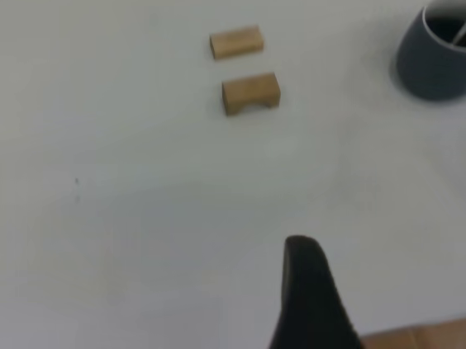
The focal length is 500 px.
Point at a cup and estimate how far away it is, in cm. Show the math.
Position in the image: (433, 59)
Edge pixels: (430, 2), (430, 101)
Span in the image = 101 - 2 = 99 px
Physical span ≈ 10.7 cm
Distance from the camera = focal length × physical span / span in the image = 500 × 10.7 / 99 = 54.0 cm
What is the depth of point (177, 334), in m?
0.463
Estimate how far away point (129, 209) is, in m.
0.525
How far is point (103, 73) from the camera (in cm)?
61.2
